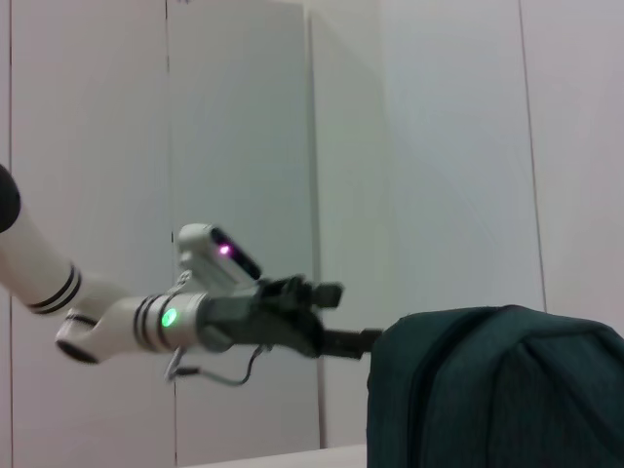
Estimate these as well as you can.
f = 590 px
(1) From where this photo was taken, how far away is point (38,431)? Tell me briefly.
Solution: The depth of point (38,431) is 141 centimetres.
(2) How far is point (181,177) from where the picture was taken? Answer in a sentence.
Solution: Seen from the camera, point (181,177) lies at a depth of 153 centimetres.
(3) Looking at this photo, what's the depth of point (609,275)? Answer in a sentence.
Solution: From where the picture was taken, point (609,275) is about 71 centimetres away.
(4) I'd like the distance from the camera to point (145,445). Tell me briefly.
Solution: The camera sees point (145,445) at a depth of 146 centimetres.
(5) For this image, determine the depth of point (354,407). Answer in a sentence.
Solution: In this image, the depth of point (354,407) is roughly 138 centimetres.
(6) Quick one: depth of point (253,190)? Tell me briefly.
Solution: The camera's distance to point (253,190) comes out to 157 centimetres.
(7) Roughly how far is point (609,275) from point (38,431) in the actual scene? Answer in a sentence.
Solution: Taking depth into account, point (609,275) and point (38,431) are 130 centimetres apart.
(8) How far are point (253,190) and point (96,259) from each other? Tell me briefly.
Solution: Straight-line distance, point (253,190) to point (96,259): 43 centimetres.
